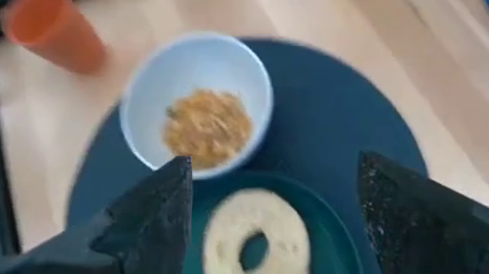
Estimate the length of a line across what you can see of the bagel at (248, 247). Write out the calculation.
Actual span ~ 10.6 cm
Edges: (204, 269), (302, 221)
Apparent span = sqrt((302 - 204)**2 + (269 - 221)**2) = 109 px
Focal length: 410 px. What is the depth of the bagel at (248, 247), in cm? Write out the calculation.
Depth = focal length * actual span / apparent span = 410 * 10.6 / 109 = 39.9 cm
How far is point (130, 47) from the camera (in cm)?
53.0
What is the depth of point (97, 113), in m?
0.506
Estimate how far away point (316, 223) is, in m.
0.380
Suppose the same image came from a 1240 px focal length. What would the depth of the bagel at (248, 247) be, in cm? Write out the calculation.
Depth = focal length * actual span / apparent span = 1240 * 10.6 / 109 = 120.6 cm
